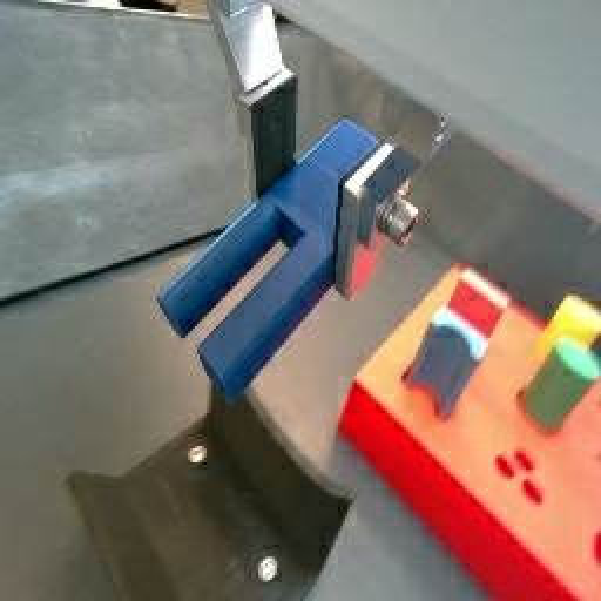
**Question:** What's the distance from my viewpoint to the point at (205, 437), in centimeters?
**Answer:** Roughly 27.2 cm.

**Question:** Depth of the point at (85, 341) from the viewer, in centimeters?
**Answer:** It's about 31.0 cm away.

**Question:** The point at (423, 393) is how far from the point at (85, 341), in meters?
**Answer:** 0.283 m

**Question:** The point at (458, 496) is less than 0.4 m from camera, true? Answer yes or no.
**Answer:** Yes.

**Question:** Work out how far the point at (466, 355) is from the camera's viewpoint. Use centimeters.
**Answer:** I'd estimate 26.1 cm.

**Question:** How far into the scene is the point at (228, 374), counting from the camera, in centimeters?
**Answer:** Depth: 11.4 cm.

